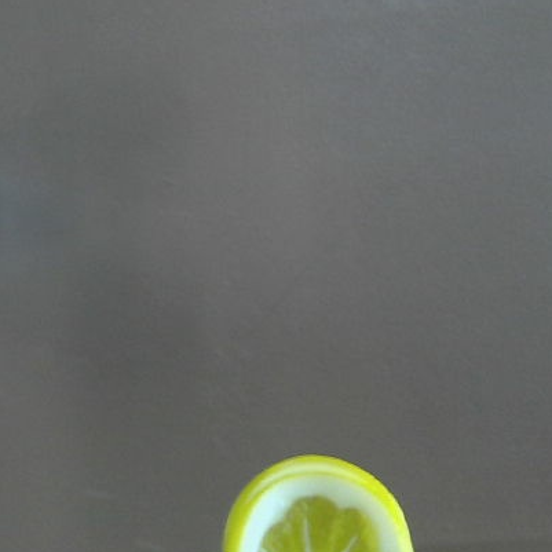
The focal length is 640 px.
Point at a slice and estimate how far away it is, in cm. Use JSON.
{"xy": [314, 519], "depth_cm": 14.2}
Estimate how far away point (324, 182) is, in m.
0.329
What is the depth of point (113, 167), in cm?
33.5
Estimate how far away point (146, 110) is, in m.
0.341
